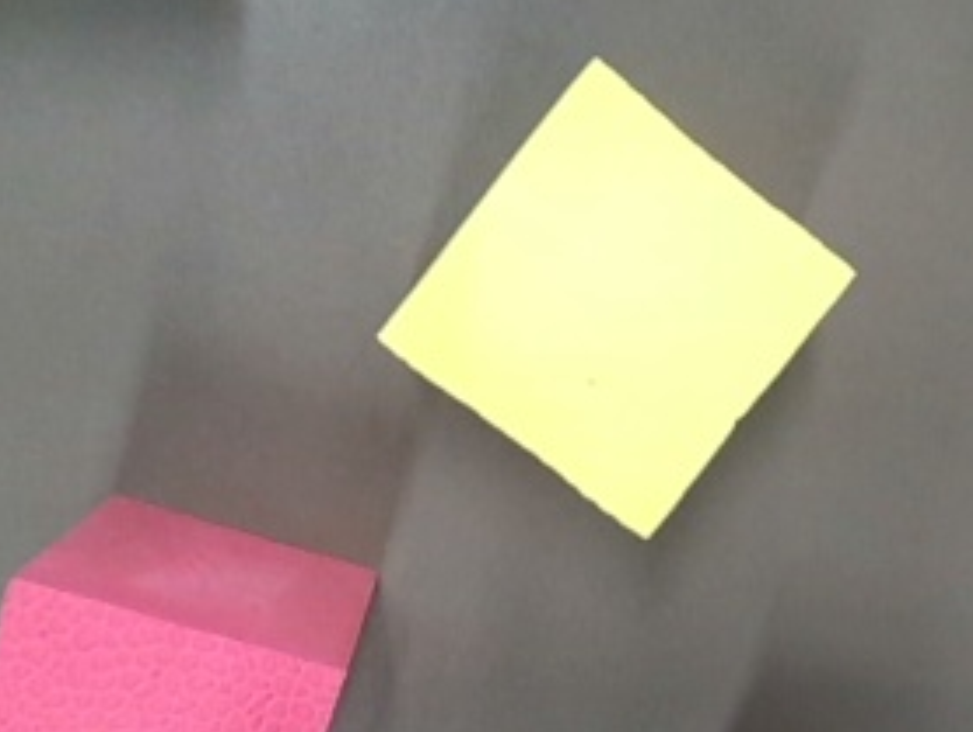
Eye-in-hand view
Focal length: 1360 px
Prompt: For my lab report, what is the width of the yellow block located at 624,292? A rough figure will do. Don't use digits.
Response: sixty millimetres

